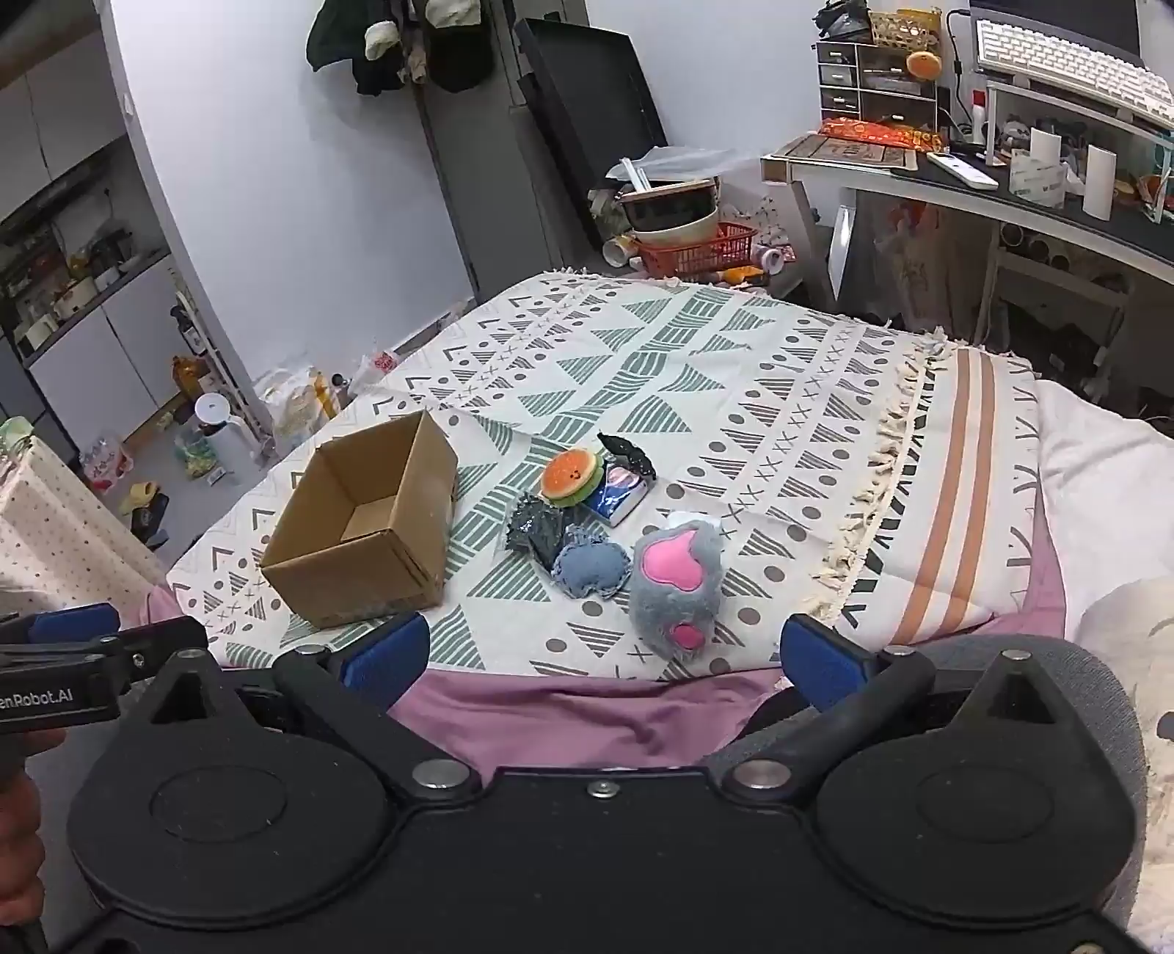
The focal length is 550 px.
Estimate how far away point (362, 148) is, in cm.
137.2
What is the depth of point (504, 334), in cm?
82.9
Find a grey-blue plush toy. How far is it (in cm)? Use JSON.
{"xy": [674, 594], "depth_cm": 36.5}
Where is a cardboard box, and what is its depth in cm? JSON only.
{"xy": [348, 501], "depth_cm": 60.2}
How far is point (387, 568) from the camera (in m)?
0.42
